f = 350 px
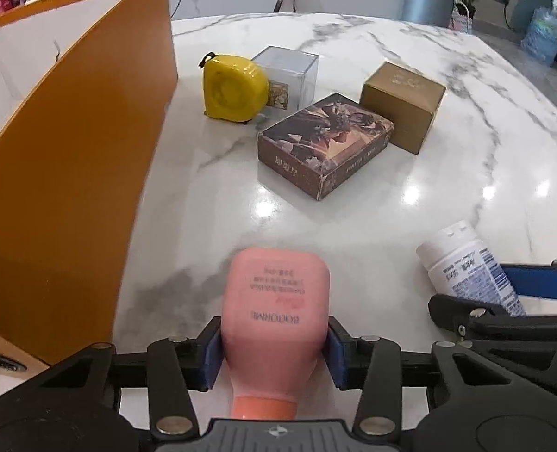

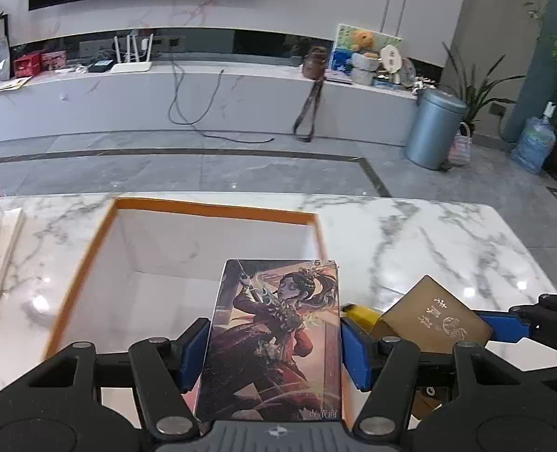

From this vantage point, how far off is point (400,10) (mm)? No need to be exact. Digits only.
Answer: 1599
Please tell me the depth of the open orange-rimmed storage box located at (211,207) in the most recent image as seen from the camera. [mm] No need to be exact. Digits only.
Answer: 351
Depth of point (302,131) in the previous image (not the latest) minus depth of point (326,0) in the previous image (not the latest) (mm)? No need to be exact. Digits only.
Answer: -1193
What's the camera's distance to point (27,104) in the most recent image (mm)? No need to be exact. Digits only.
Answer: 1350
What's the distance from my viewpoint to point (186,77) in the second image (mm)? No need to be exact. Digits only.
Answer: 1476
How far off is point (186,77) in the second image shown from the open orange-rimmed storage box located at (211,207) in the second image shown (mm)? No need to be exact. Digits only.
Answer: 1361
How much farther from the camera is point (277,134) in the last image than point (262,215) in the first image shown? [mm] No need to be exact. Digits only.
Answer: 1527
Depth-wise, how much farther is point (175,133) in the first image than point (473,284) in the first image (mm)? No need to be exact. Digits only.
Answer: 103
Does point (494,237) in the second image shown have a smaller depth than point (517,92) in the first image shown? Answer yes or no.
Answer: No
